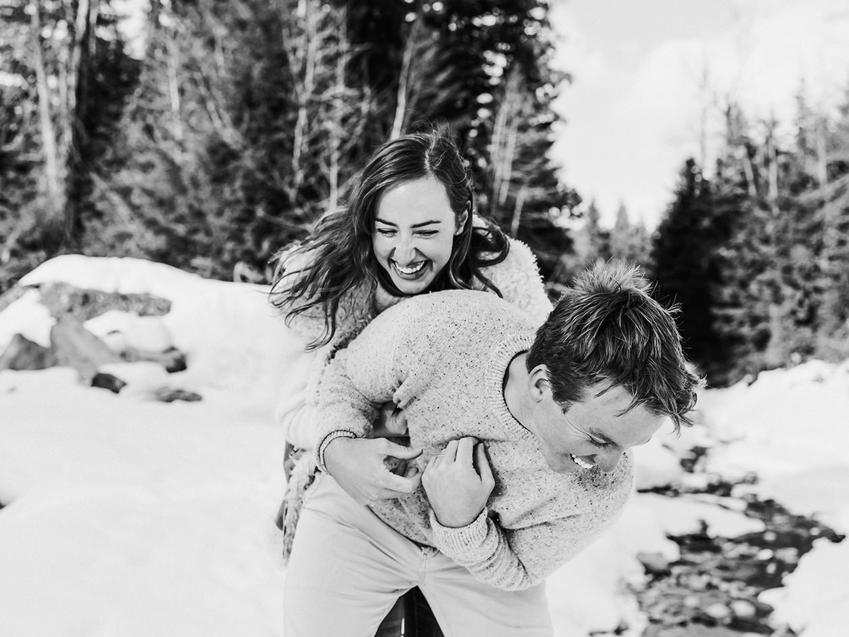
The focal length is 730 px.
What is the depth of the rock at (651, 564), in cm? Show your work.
Edge pixels: (639, 561), (669, 562)
Physical size ~ 25.0 cm
Apparent size = sqrt((669 - 639)**2 + (562 - 561)**2) = 30 px
Distance from the camera = focal length * physical size / apparent size = 730 * 25.0 / 30 = 608.3 cm
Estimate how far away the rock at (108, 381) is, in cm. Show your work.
Edge pixels: (92, 377), (124, 386)
Physical size ~ 30.9 cm
Apparent size = sqrt((124 - 92)**2 + (386 - 377)**2) = 33 px
Distance from the camera = focal length * physical size / apparent size = 730 * 30.9 / 33 = 683.5 cm
